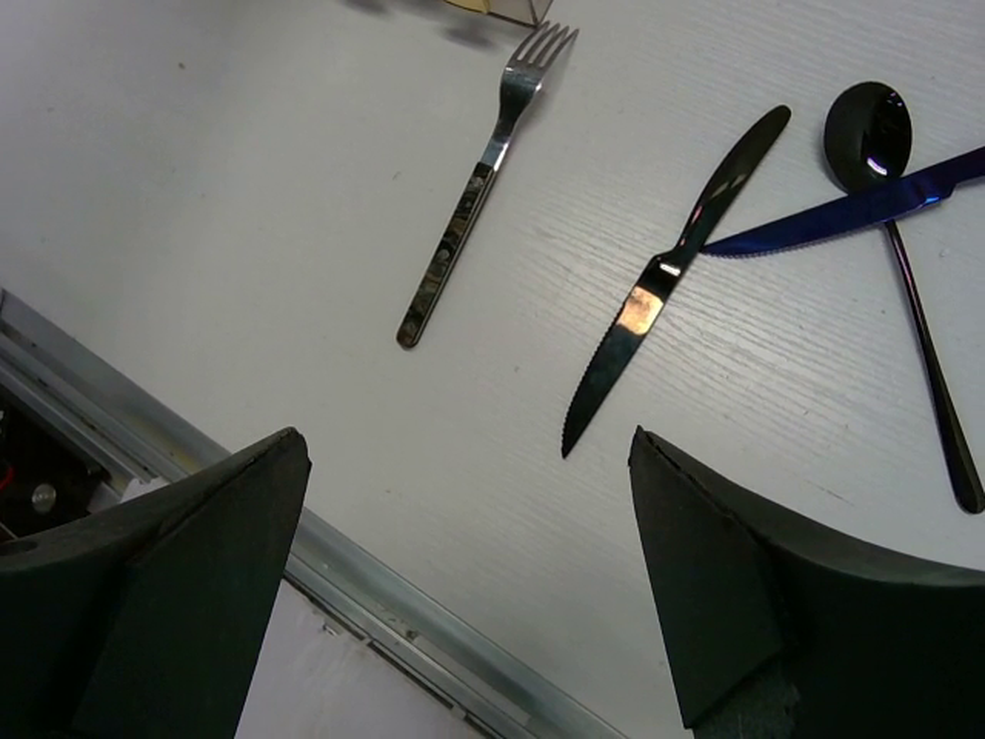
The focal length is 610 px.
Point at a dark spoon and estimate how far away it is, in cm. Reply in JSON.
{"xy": [867, 130], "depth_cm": 28.8}
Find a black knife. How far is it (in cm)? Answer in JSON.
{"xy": [665, 270], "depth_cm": 32.1}
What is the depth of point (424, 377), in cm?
35.2
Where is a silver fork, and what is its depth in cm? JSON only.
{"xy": [534, 54], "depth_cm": 34.7}
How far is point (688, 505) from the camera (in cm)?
10.8
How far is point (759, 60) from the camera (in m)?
0.324
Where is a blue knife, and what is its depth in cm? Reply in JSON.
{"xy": [928, 185], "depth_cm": 28.9}
